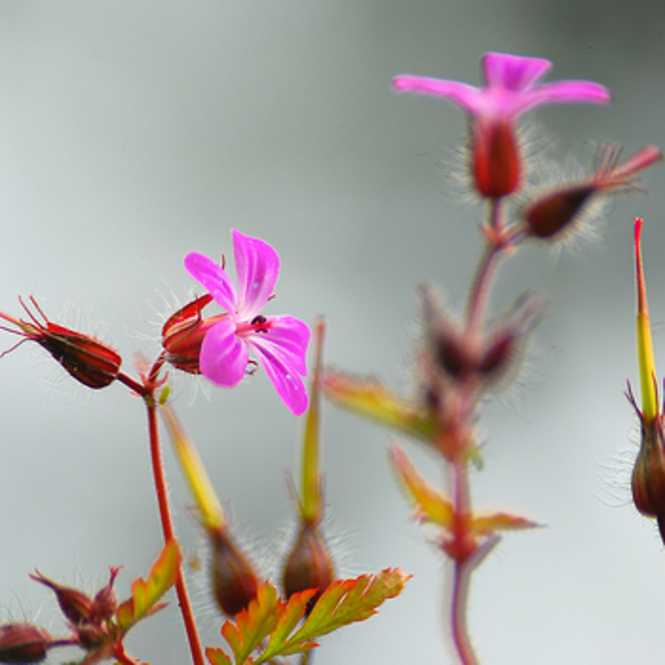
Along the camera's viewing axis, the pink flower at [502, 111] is 8.0 centimetres out.
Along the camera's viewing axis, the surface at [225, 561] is 8.7 centimetres out.
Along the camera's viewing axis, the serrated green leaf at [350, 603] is 8.2 centimetres out.
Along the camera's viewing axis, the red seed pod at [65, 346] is 8.3 centimetres out.
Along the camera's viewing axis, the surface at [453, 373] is 6.8 centimetres out.
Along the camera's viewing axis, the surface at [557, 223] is 7.7 centimetres out.
